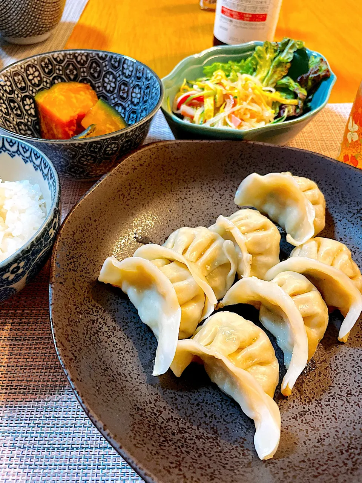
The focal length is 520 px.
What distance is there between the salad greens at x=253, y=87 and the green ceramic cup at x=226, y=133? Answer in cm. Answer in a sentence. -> From the salad greens at x=253, y=87 to the green ceramic cup at x=226, y=133 it is 8.6 centimetres.
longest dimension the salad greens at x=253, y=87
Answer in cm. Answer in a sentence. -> In real life, the salad greens at x=253, y=87 are about 13.4 centimetres long.
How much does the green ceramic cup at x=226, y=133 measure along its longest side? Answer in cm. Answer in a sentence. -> A ruler laid along the green ceramic cup at x=226, y=133 would read about 12.3 centimetres.
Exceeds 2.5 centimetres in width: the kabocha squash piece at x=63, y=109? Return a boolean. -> True
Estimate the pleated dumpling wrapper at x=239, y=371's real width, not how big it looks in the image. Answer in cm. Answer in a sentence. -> Edge to edge, the pleated dumpling wrapper at x=239, y=371 spans 7.6 centimetres.
